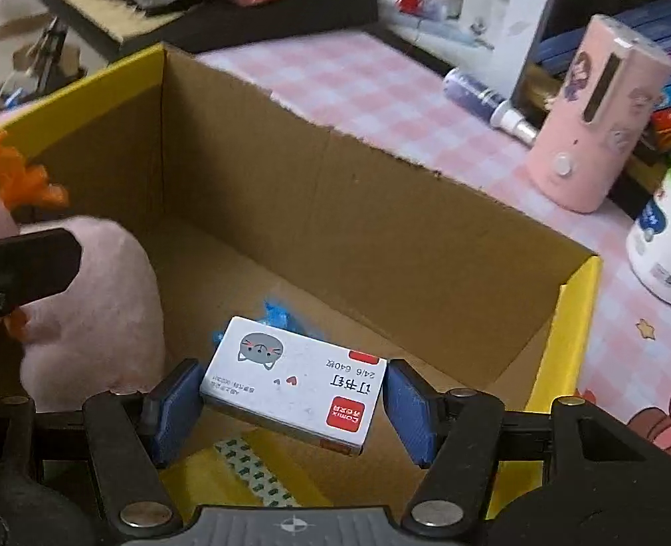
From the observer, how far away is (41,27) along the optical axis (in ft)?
6.55

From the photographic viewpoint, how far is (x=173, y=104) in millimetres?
250

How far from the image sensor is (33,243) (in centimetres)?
10.9

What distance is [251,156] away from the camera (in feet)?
0.81

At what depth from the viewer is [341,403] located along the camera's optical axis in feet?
0.42

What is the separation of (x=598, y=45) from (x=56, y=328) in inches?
16.22

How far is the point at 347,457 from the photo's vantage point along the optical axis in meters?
0.23

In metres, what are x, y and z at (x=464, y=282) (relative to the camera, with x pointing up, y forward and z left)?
(-0.005, 0.226, -0.060)

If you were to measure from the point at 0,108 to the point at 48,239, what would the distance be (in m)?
1.50

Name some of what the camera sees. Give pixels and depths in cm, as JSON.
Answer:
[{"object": "yellow packet", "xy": [254, 469], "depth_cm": 14.9}, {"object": "small white staple box", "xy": [296, 382], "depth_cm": 13.0}]

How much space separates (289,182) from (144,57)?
0.10 metres

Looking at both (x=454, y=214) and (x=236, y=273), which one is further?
(x=236, y=273)

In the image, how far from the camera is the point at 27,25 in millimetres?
1944

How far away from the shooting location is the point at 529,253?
19.9cm

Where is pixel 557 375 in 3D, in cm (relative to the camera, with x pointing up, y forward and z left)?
(-3.4, 14.9, -7.3)

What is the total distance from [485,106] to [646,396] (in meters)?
0.32

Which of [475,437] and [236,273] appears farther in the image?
[236,273]

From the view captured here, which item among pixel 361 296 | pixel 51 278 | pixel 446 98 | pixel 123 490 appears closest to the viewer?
pixel 123 490
